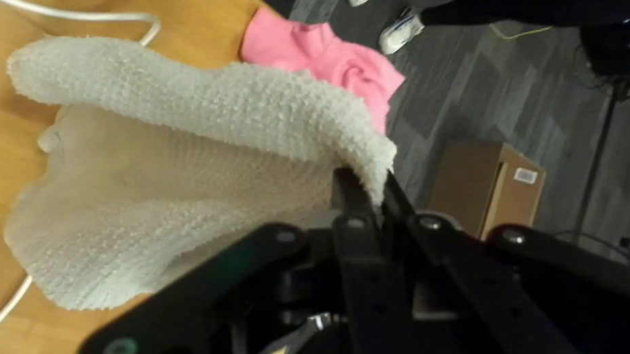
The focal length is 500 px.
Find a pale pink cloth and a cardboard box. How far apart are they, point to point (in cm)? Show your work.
Pale pink cloth: pixel (285, 44), depth ≈ 53.8 cm
Cardboard box: pixel (488, 184), depth ≈ 194.6 cm
Gap in the image plane ≈ 87.1 cm
Depth gap = 194.6 - 53.8 = 140.8 cm
Total distance = sqrt(gap in the image plane^2 + depth gap^2) = sqrt(87.1^2 + 140.8^2) = 165.6 cm
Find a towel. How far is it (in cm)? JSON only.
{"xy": [224, 166], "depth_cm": 19.4}
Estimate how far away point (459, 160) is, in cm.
205.4
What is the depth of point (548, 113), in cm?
255.4
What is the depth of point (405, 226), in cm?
13.0
